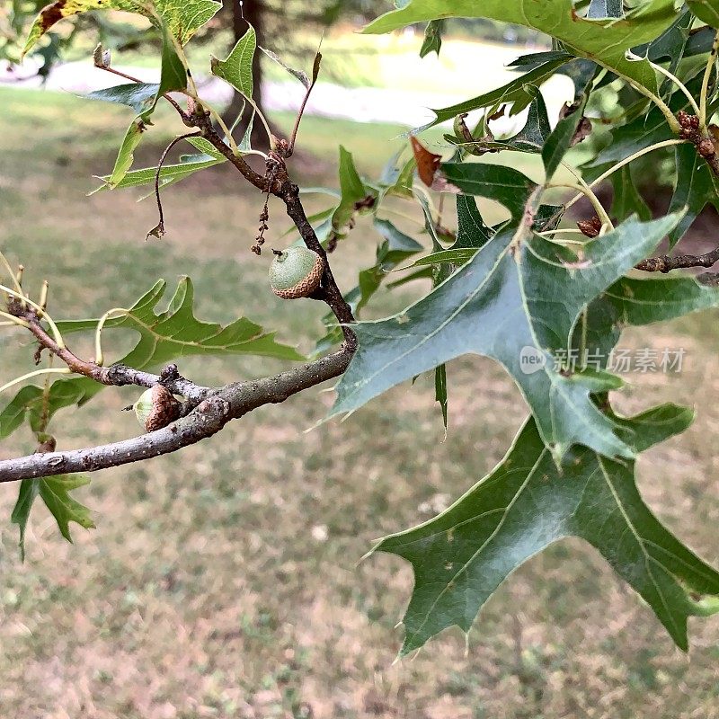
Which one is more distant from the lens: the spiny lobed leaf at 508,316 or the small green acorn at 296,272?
the small green acorn
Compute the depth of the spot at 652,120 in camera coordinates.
10.8 inches
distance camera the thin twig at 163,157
9.1 inches
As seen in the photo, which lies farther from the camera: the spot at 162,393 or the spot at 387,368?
the spot at 162,393
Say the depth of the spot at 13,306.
10.4 inches
